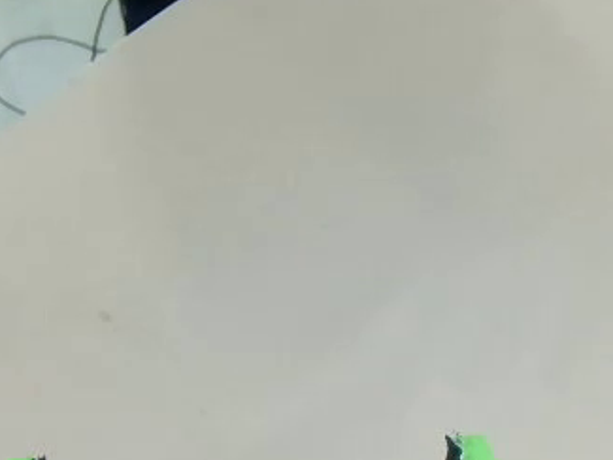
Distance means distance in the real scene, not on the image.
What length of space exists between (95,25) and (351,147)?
137.0 centimetres

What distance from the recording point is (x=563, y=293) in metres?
0.45

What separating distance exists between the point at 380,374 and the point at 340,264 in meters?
0.08

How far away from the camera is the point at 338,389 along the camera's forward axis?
427mm

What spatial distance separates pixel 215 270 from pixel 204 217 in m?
0.04

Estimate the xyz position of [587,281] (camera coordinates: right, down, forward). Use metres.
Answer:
(0.198, 0.033, 0.453)

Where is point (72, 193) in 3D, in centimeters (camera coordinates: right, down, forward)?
(-16.7, -2.8, 47.2)

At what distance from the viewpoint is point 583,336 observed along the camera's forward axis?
0.44 metres

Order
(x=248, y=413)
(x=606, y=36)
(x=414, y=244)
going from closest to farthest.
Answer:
(x=248, y=413)
(x=414, y=244)
(x=606, y=36)

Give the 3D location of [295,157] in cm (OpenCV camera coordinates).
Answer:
(-0.8, -5.1, 48.3)

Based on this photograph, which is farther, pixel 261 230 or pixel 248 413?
pixel 261 230

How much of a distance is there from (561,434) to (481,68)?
275mm

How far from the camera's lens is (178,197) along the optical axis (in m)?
0.47

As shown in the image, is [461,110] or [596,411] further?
[461,110]

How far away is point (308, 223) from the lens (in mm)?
466

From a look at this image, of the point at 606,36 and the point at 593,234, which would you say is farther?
the point at 606,36

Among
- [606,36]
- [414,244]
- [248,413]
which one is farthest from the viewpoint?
[606,36]

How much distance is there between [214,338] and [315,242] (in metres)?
0.09

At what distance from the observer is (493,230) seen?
46.5cm

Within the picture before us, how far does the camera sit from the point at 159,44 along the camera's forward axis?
515mm

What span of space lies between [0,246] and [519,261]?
1.201 ft

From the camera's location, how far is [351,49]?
51.4 centimetres

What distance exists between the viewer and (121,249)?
45.8cm
